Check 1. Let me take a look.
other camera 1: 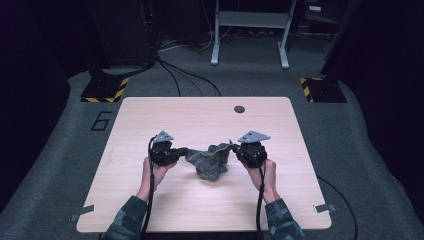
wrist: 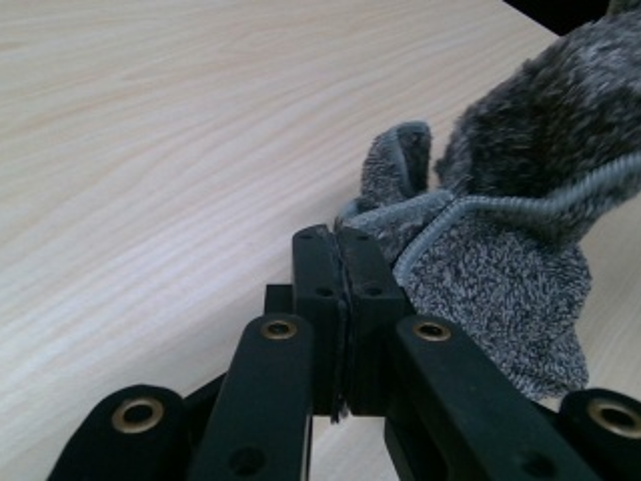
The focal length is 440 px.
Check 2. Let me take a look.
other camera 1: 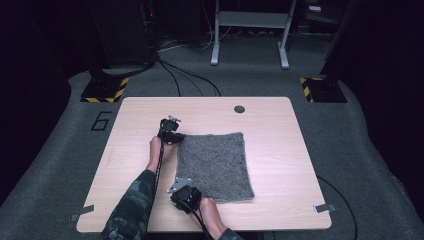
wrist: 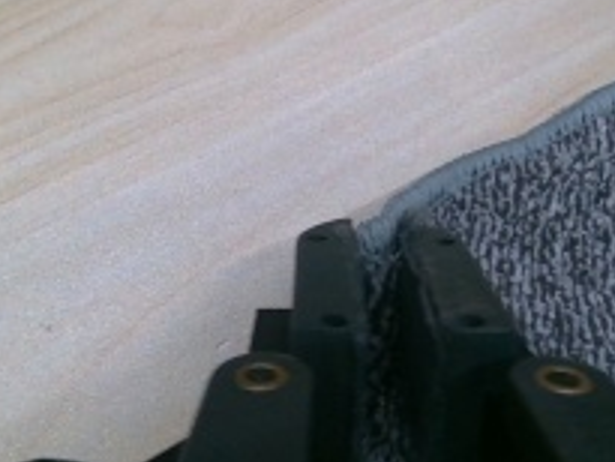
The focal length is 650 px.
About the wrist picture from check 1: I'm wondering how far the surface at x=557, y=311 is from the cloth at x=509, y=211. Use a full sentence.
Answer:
Between the cloth at x=509, y=211 and the surface at x=557, y=311, the distance is 4.3cm.
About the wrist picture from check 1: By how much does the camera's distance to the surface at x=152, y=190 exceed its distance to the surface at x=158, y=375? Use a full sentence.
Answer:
Seen from the camera, the surface at x=152, y=190 lies further off than the surface at x=158, y=375 by about 4.9cm.
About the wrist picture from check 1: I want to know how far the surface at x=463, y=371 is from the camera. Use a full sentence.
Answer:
The estimated depth of the surface at x=463, y=371 from the camera is 6.4cm.
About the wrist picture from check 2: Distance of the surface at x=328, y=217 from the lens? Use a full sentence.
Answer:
Looking through the camera, the surface at x=328, y=217 is about 12.1cm away.
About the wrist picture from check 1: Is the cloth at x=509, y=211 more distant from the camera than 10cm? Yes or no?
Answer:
Yes
